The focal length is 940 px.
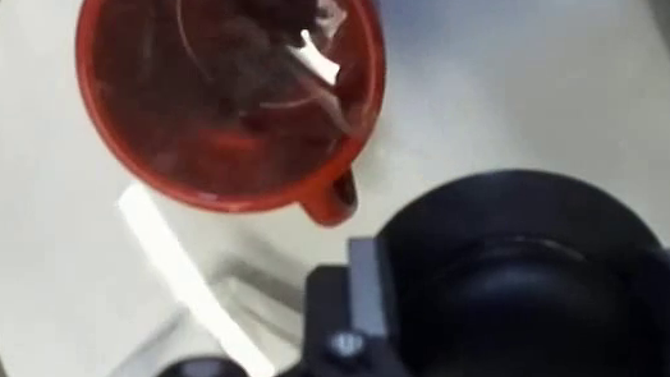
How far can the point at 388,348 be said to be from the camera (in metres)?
0.13

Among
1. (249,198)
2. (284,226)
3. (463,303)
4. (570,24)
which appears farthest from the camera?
(284,226)

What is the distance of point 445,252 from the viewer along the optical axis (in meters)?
0.16

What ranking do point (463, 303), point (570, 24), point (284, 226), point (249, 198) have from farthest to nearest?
1. point (284, 226)
2. point (570, 24)
3. point (249, 198)
4. point (463, 303)

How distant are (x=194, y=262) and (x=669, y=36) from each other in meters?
0.21

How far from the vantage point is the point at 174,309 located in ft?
1.33

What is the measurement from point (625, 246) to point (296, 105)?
20.0 cm

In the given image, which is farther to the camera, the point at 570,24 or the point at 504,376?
the point at 570,24

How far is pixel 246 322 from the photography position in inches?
15.03

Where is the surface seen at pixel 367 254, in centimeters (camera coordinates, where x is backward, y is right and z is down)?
(-15.7, 0.5, 1.1)

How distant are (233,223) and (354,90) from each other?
0.12 meters

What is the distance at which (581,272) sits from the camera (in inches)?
6.05

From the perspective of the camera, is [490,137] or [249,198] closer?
[249,198]

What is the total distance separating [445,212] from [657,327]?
0.04m

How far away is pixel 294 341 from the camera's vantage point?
37.6 centimetres

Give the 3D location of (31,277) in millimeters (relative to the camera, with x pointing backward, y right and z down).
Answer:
(-408, -132, 39)

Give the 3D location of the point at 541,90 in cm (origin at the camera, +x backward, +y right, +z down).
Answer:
(-35.3, 7.8, -3.7)

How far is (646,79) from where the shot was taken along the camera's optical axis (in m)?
0.35

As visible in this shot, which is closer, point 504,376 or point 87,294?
point 504,376

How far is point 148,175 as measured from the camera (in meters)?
0.30

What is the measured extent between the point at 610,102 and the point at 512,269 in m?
0.22

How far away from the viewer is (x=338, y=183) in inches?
12.90

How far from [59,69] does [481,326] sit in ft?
0.88
